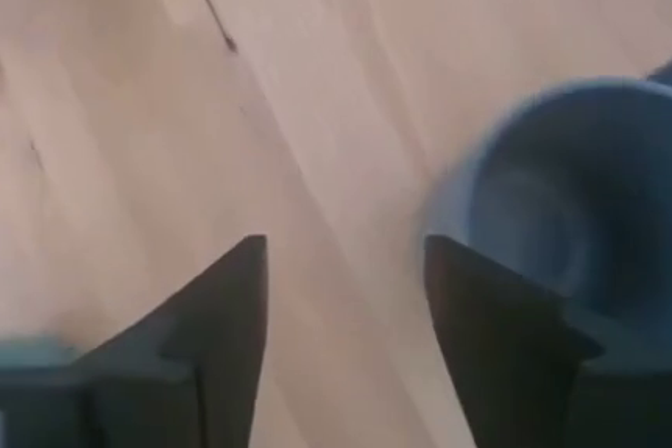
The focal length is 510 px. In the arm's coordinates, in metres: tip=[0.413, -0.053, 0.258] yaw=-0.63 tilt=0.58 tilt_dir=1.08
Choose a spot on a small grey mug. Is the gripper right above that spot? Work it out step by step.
Small grey mug: pixel (611, 194)
Where the gripper would land: (344, 286)
Error right in the picture ≈ 0.097 m
Error up in the picture ≈ 0.030 m
Picture right, in the arm's axes = (cos(yaw), sin(yaw)) = (cos(-0.63), sin(-0.63)) = (0.808, -0.589)
Picture up, in the arm's axes = (-sin(yaw), cos(yaw)) = (0.589, 0.808)
Move = error right × picture right + error up × picture up = 0.097 × (0.808, -0.589) + 0.030 × (0.589, 0.808) = (0.096, -0.033) m
Goal = tip + move = (0.413, -0.053) + (0.096, -0.033) = (0.509, -0.086) m
Distance to move = √(0.096² + (-0.033)²) = 0.102 m
Lined up (within 0.02 m)? 0.102 ≥ 0.02, so no
